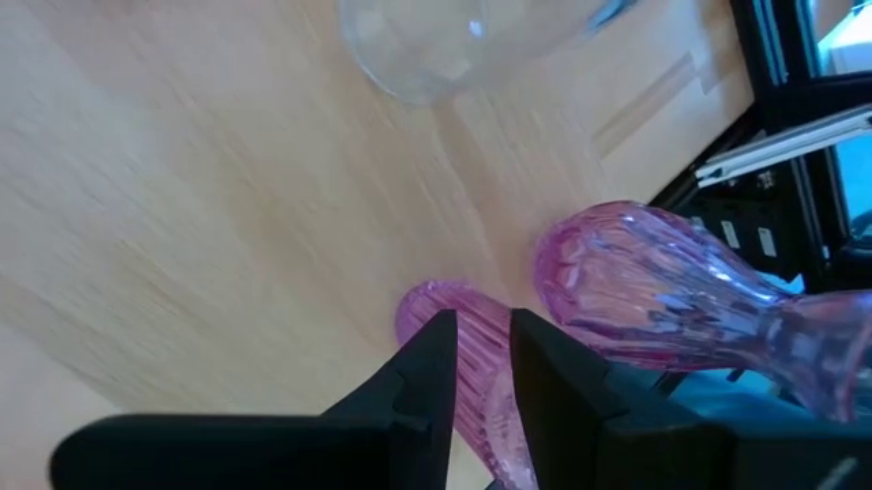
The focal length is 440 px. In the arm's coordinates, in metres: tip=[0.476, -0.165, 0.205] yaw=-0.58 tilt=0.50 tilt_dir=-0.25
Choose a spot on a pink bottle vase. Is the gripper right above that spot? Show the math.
Pink bottle vase: pixel (649, 291)
Going straight down, the gripper lands at: (390, 272)
Offset right in the picture ≈ 0.069 m
Offset up in the picture ≈ -0.003 m
Picture right, in the arm's axes = (cos(yaw), sin(yaw)) = (cos(-0.58), sin(-0.58)) = (0.836, -0.548)
Picture up, in the arm's axes = (-sin(yaw), cos(yaw)) = (0.548, 0.836)
Move = offset right × picture right + offset up × picture up = 0.069 × (0.836, -0.548) + (-0.003) × (0.548, 0.836) = (0.056, -0.040) m
New position = tip + move = (0.476, -0.165) + (0.056, -0.040) = (0.532, -0.205) m
Length of the move = √(0.056² + (-0.040)²) = 0.069 m
Lined up (within 0.02 m)? 0.069 ≥ 0.02, so no
